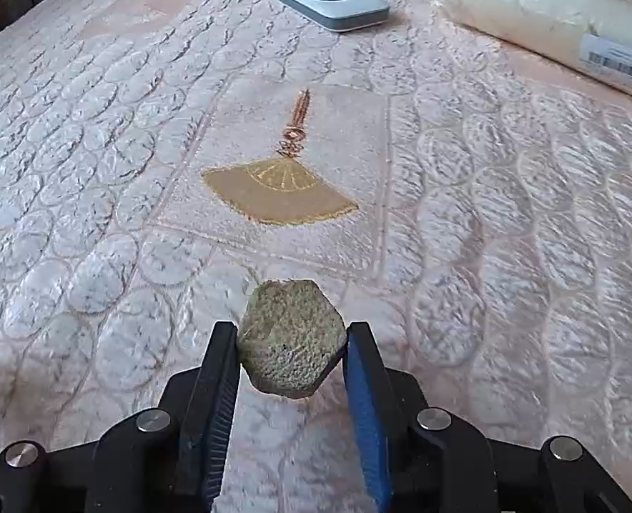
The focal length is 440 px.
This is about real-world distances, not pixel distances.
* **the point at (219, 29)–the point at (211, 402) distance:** 31.3 centimeters
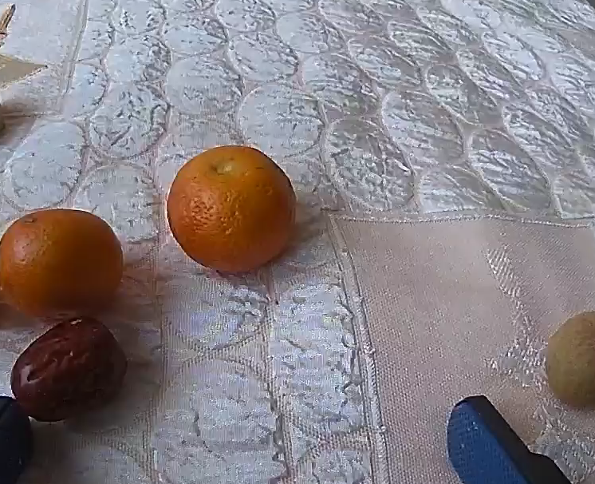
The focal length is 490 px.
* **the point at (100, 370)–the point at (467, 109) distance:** 17.3 centimeters
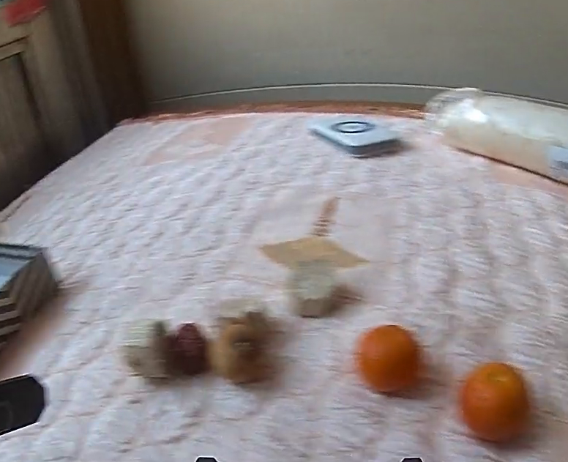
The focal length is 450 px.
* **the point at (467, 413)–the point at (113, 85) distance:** 84.8 centimeters
